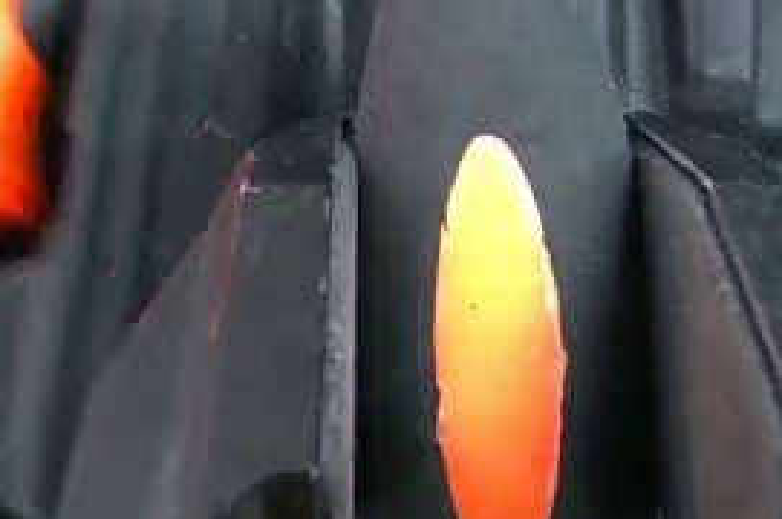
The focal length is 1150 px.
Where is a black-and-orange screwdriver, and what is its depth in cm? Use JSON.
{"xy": [491, 269], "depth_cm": 7.7}
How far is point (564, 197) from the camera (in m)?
0.079
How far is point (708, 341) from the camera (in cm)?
6.9
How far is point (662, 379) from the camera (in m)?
0.078
